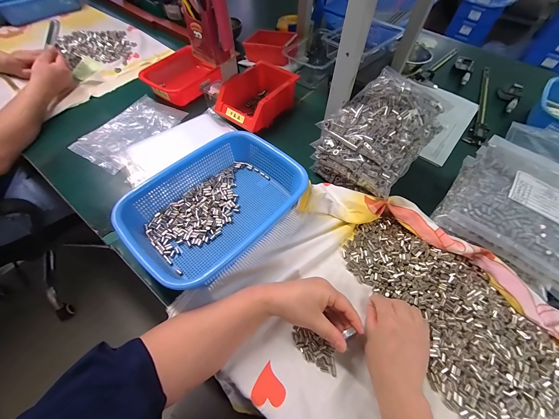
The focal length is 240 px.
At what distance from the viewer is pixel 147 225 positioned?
41.7 centimetres

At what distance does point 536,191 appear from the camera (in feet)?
1.198

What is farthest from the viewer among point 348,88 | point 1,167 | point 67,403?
point 1,167

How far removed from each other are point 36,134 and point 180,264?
0.503 meters

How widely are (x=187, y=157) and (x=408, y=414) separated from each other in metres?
0.476

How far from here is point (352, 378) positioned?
0.321 m

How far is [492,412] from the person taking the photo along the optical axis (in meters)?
0.305

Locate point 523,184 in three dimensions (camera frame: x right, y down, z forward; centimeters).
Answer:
(37.8, -3.9, 36.8)

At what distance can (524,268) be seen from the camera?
1.188 ft

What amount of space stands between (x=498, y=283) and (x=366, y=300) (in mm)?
202

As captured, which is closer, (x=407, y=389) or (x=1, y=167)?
(x=407, y=389)

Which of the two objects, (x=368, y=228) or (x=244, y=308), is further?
(x=368, y=228)

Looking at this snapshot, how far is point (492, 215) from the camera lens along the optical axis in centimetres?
35.3

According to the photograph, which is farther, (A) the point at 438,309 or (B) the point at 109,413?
(A) the point at 438,309

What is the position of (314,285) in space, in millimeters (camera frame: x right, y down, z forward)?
(46, 100, 313)

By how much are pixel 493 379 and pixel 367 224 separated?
0.264 meters

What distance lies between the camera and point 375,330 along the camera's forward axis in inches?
12.36

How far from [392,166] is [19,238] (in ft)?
3.415

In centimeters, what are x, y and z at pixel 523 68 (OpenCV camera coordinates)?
(77.5, -44.6, 75.4)

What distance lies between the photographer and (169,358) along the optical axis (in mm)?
273

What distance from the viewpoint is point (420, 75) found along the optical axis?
2.384 feet

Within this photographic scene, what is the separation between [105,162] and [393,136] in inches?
22.56

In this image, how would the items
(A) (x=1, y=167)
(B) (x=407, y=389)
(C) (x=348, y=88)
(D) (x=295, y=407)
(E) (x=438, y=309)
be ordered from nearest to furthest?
(B) (x=407, y=389), (D) (x=295, y=407), (E) (x=438, y=309), (C) (x=348, y=88), (A) (x=1, y=167)
